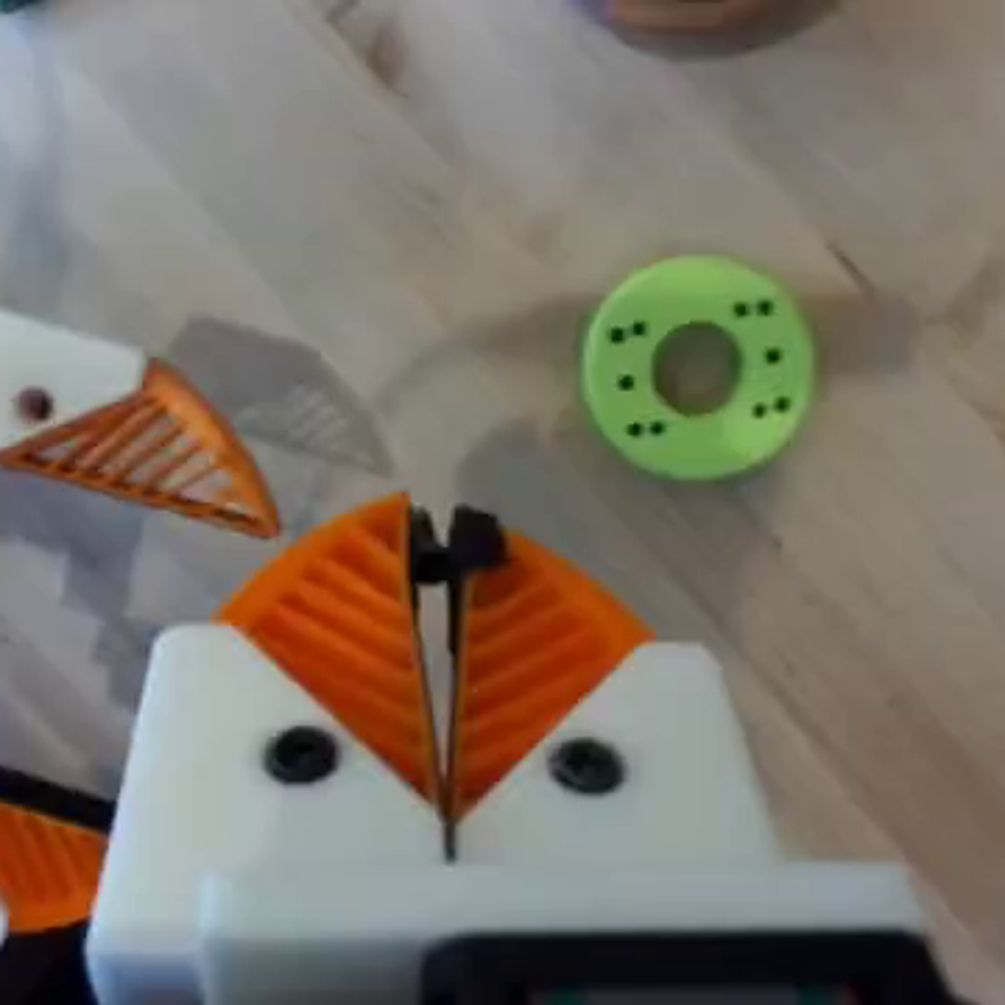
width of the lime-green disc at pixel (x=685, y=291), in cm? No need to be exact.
Something like 9 cm.
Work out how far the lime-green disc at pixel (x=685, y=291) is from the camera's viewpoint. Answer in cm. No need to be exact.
Somewhere near 40 cm.
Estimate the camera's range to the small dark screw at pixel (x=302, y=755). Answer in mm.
Looks like 137 mm.
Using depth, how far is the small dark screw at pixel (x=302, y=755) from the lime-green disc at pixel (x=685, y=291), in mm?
My estimate is 305 mm.
